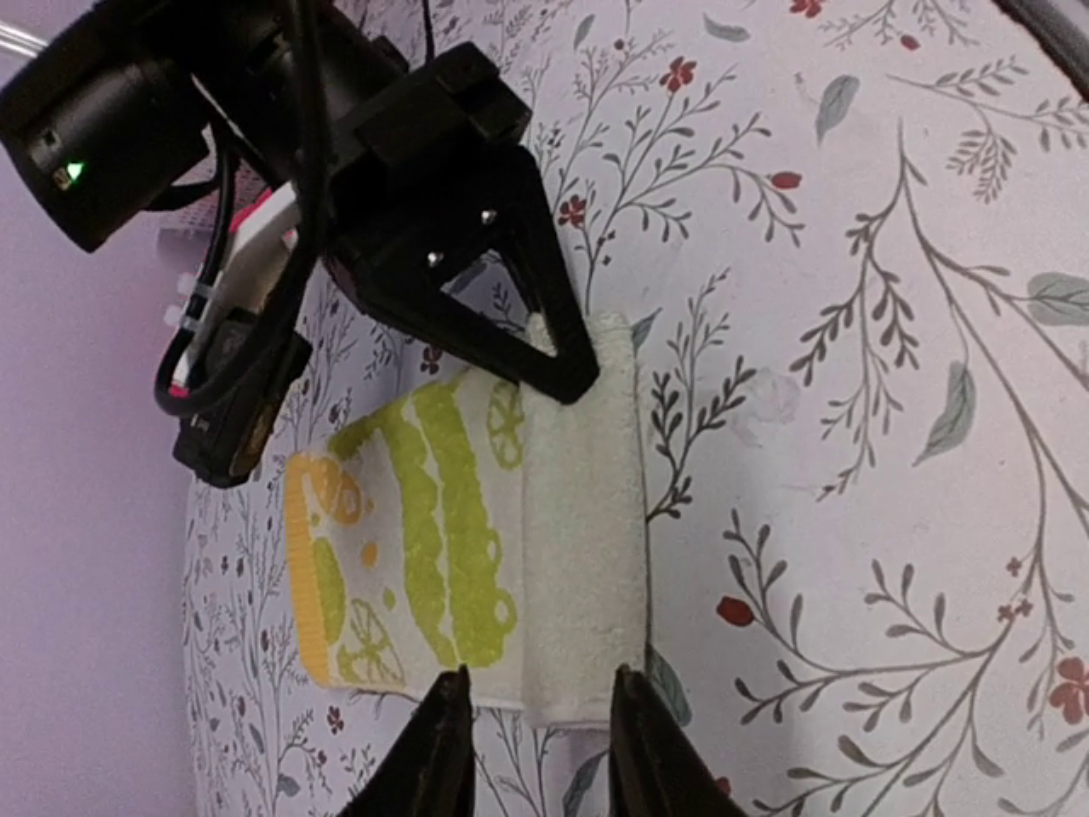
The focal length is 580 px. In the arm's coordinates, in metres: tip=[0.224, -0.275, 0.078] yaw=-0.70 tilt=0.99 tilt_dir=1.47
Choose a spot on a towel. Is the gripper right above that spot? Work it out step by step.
Towel: at (467, 528)
Going straight down, the gripper lands at: (719, 649)
Offset right in the image ≈ -0.092 m
Offset up in the image ≈ 0.040 m
Image right, in the arm's axes = (cos(yaw), sin(yaw)) = (cos(-0.70), sin(-0.70)) = (0.765, -0.644)
Image up, in the arm's axes = (-sin(yaw), cos(yaw)) = (0.644, 0.765)
Move = offset right × image right + offset up × image up = -0.092 × (0.765, -0.644) + 0.040 × (0.644, 0.765) = (-0.045, 0.090) m
Target = tip + move = (0.224, -0.275) + (-0.045, 0.090) = (0.179, -0.185) m
Distance to move = √((-0.045)² + 0.090²) = 0.101 m
Lined up (within 0.02 m)? 0.101 ≥ 0.02, so no
